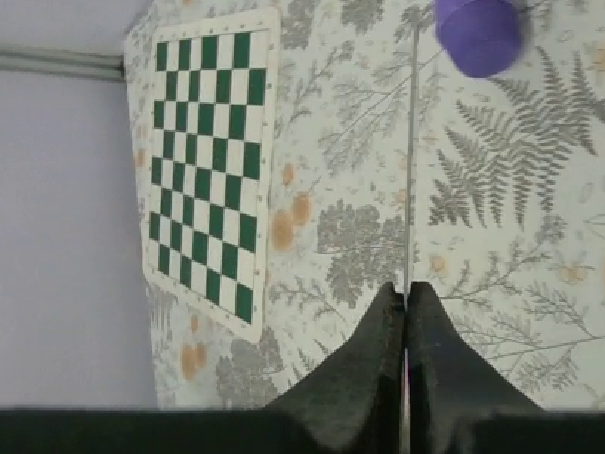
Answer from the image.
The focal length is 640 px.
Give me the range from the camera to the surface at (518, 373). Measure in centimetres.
Roughly 38.6 centimetres
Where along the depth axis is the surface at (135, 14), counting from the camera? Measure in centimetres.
Roughly 92.2 centimetres
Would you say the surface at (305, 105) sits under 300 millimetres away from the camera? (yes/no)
No
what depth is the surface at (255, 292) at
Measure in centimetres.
Roughly 66.6 centimetres
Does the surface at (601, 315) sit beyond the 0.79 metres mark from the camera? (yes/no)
No
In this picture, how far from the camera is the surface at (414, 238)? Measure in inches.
Roughly 18.2 inches
